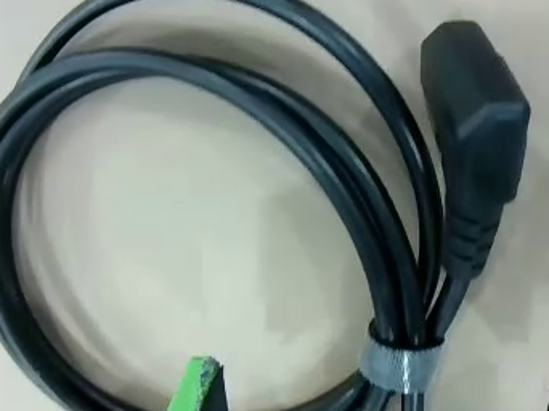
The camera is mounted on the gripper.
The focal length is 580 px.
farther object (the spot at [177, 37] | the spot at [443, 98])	The spot at [177, 37]
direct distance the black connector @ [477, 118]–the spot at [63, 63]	112 mm
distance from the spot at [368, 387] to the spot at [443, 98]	88 mm
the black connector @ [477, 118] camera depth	102 mm
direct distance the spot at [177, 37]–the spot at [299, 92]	38 mm
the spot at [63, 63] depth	153 mm
